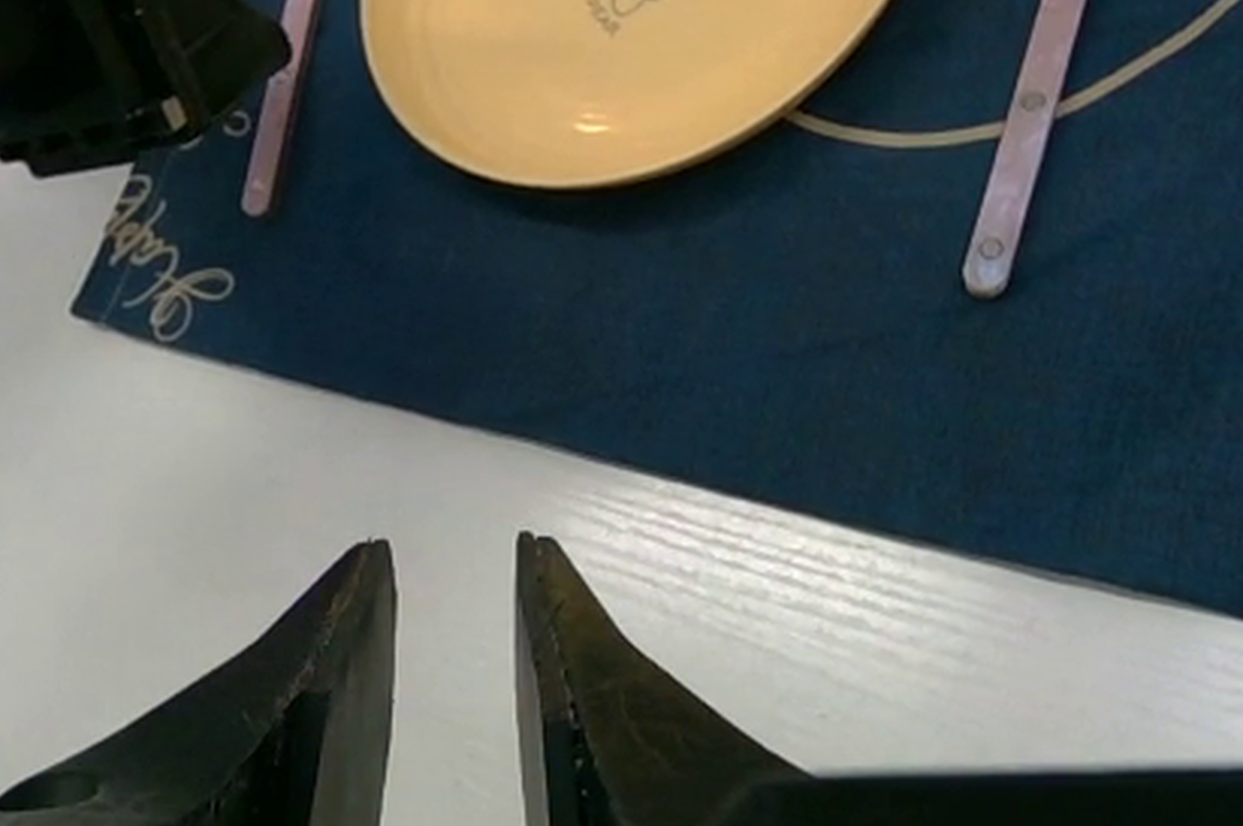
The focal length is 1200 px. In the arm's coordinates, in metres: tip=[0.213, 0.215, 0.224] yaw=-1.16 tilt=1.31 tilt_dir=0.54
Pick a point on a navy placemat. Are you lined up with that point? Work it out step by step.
Navy placemat: at (1190, 411)
Spot straight below the gripper: (819, 747)
Gap right in the picture ≈ 0.103 m
Gap up in the picture ≈ 0.073 m
Picture right, in the arm's axes = (cos(yaw), sin(yaw)) = (cos(-1.16), sin(-1.16)) = (0.399, -0.917)
Picture up, in the arm's axes = (-sin(yaw), cos(yaw)) = (0.917, 0.399)
Move = gap right × picture right + gap up × picture up = 0.103 × (0.399, -0.917) + 0.073 × (0.917, 0.399) = (0.108, -0.065) m
Target = tip + move = (0.213, 0.215) + (0.108, -0.065) = (0.321, 0.150) m
Length of the move = √(0.108² + (-0.065)²) = 0.126 m
Lined up (within 0.02 m)? 0.126 ≥ 0.02, so no
